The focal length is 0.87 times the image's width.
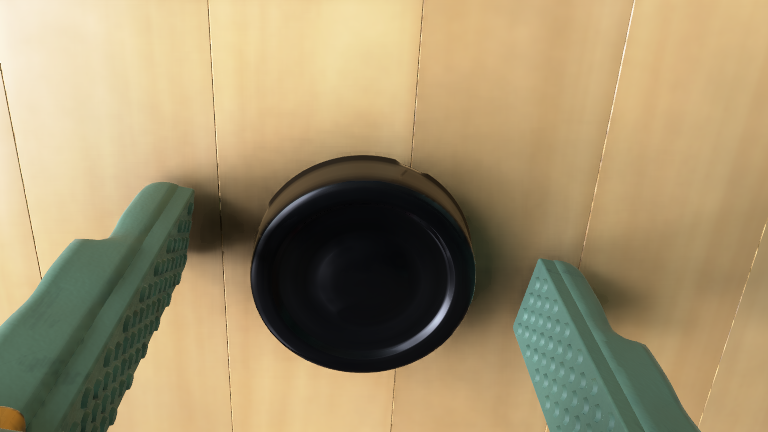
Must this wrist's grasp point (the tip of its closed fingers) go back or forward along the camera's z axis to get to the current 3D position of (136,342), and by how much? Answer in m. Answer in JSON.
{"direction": "back", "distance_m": 0.043}

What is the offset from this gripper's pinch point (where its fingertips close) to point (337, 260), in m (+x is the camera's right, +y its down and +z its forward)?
(-0.005, -0.001, -0.010)

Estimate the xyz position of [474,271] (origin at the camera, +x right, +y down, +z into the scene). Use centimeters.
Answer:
(2.0, 1.2, 14.5)

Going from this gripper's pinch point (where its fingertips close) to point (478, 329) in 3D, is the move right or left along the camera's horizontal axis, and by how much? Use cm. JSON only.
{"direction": "right", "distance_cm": 2.8}

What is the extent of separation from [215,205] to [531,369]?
0.256ft

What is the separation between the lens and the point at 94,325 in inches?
3.77

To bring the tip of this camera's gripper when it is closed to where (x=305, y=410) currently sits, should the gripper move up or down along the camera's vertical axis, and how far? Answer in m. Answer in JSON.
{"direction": "down", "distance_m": 0.041}

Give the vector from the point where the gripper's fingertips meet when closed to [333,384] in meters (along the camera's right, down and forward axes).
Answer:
(-0.008, 0.033, 0.020)

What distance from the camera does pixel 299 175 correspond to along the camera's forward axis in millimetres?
145

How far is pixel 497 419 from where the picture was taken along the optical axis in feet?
0.589

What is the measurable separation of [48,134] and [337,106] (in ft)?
0.200

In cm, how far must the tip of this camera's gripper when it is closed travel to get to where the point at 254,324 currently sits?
3.3

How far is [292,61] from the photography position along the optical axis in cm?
13.6

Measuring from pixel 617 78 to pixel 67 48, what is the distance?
11.2cm

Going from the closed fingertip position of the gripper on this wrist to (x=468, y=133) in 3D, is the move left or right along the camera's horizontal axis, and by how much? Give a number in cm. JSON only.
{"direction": "right", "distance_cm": 2.3}

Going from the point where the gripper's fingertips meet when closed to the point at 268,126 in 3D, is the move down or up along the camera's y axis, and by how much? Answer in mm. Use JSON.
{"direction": "up", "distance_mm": 29}

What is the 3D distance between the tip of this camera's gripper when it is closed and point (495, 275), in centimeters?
3.3

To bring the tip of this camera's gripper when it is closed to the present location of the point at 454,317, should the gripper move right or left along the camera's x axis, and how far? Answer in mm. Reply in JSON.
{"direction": "right", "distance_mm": 20}

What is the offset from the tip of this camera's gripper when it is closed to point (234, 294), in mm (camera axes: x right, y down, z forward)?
(-31, 8, 7)

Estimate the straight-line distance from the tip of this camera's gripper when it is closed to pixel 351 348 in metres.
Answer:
0.020
